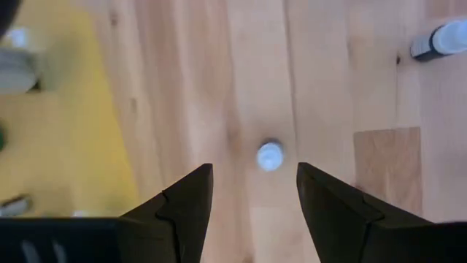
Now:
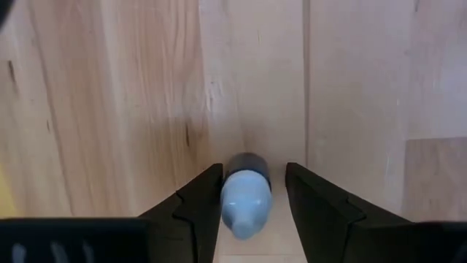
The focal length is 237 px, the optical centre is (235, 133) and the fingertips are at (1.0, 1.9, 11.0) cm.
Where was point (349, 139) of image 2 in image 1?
[320, 132]
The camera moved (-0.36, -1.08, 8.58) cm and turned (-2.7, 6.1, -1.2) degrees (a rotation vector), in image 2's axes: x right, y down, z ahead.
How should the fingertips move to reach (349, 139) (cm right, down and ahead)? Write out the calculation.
Match in image 1: (320, 132)
Lens distortion: small
Without the rotation = (320, 132) rotated by (2.7, -6.1, 1.2) degrees = (293, 122)
Parallax in x = 293 - 349 = -56 px
Pixels from centre = 293 - 235 = 58 px
Depth = (focal length * move right - pixels from centre * move ahead) / parallax = (237 * (-0.36) - 58 * 8.58) / (-56) = (-85.32 - 497.64) / (-56) = -582.96 / (-56) = 10.4 cm
Right of the camera = (x - centre x) * depth / focal length = (349 - 235) * 10.4 / 237 = 5.0 cm
Down from the camera = (y - centre y) * depth / focal length = (139 - 133) * 10.4 / 237 = 0.3 cm
Offset = (right, down, depth) - fingertips = (5.0, 0.3, 10.4) - (1.0, 1.9, 11.0) = (4.0, -1.6, -0.6) cm
Would the fingertips close on that exact spot? maybe
